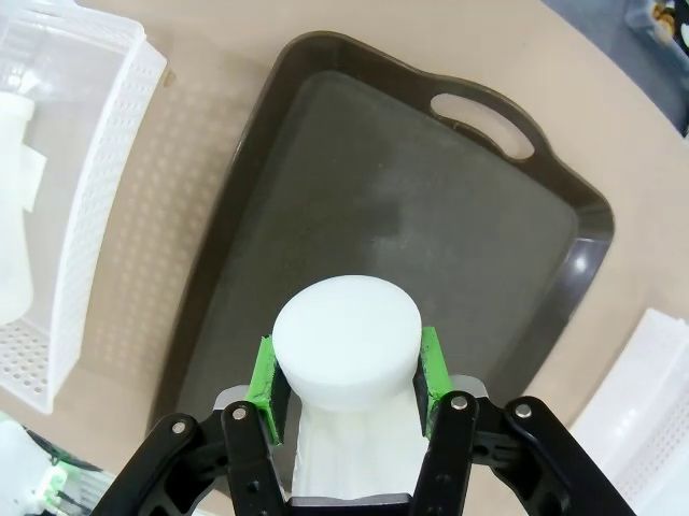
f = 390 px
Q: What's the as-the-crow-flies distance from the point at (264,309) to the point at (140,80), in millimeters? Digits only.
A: 185
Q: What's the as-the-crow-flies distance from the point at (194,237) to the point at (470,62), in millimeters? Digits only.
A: 240
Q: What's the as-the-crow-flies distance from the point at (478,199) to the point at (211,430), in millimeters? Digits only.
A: 245
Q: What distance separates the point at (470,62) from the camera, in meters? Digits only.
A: 0.248
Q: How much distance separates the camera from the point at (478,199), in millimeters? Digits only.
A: 279
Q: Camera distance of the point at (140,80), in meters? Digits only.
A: 0.198
